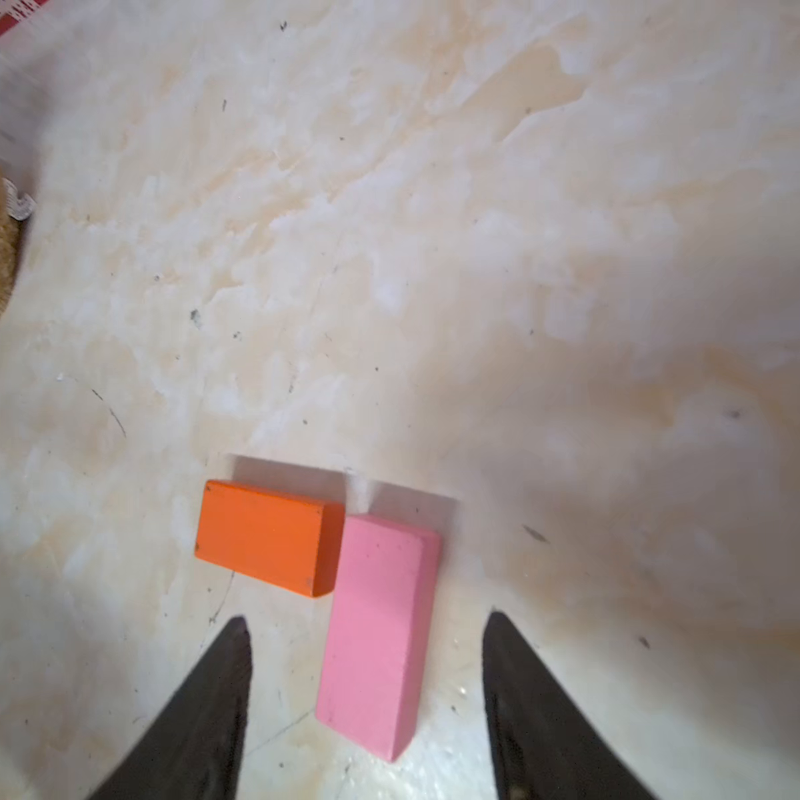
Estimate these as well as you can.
**Question:** What distance lies between the orange block located at <270, 535> and the tips of the gripper in centimetres?
**Answer:** 7.3 centimeters

**Question:** How far ahead of the fingertips, along the approach axis, is the pink block located at <385, 579> in centimetres?
**Answer:** 3.7 centimeters

**Question:** Estimate the left/right move needed to align the gripper with the pink block located at <385, 579>. Report lengths in centimetres.
**Answer:** Right 0.8 centimeters

